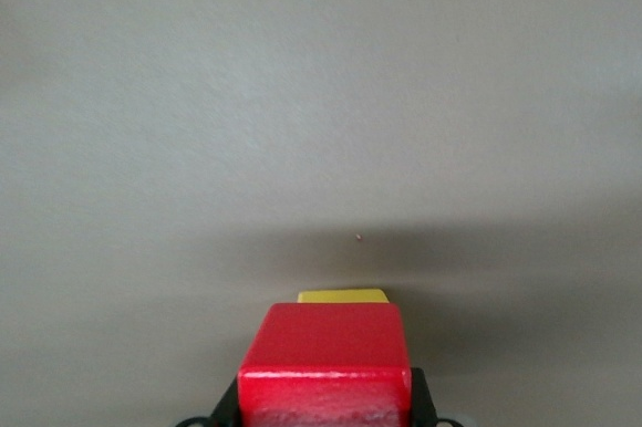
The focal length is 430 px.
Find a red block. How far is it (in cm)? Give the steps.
Pixel: (325, 370)
Endpoints: (239, 396), (410, 396)
Span in the image = 410 - 239 = 171 px
Physical span ≈ 5.1 cm
Depth = focal length × physical span / span in the image = 430 × 5.1 / 171 = 12.8 cm
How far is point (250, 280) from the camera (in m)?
0.250
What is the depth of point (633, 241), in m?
0.269
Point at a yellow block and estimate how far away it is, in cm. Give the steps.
Pixel: (338, 294)
Endpoints: (298, 295), (385, 295)
Span in the image = 385 - 298 = 87 px
Physical span ≈ 5.1 cm
Depth = focal length × physical span / span in the image = 430 × 5.1 / 87 = 25.2 cm
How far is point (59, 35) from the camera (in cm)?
22.5
